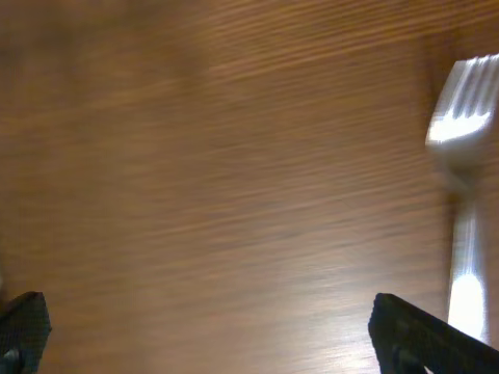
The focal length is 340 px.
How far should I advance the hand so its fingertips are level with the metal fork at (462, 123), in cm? 10.7 centimetres
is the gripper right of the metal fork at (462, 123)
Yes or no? No
